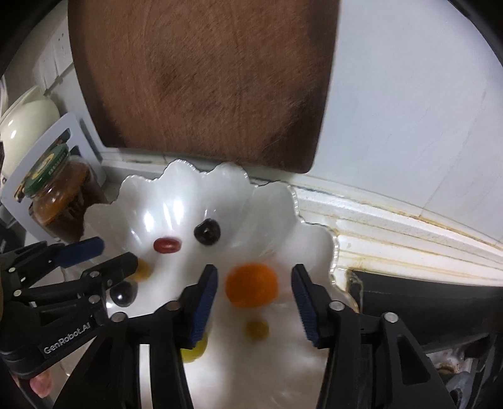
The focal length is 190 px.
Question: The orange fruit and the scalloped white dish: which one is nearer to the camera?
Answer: the orange fruit

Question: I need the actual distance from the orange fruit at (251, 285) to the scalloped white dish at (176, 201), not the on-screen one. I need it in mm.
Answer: about 129 millimetres

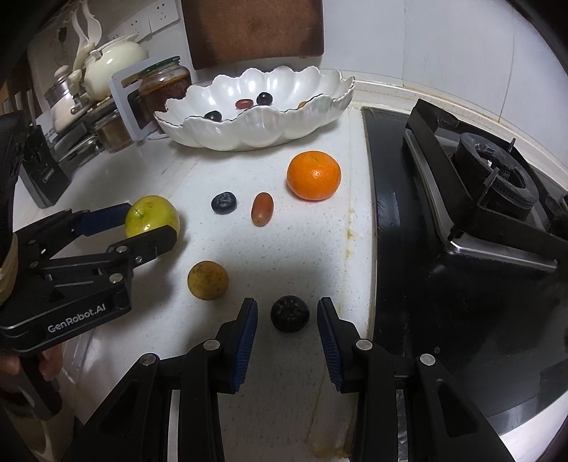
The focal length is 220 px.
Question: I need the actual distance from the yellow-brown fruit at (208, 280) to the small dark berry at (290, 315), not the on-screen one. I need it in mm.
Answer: about 54 millimetres

